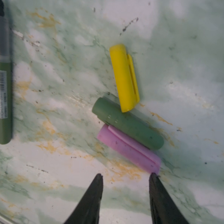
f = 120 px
horizontal and vertical gripper correction for the yellow cap located at (125, 77): right by 0 in, up by 3 in
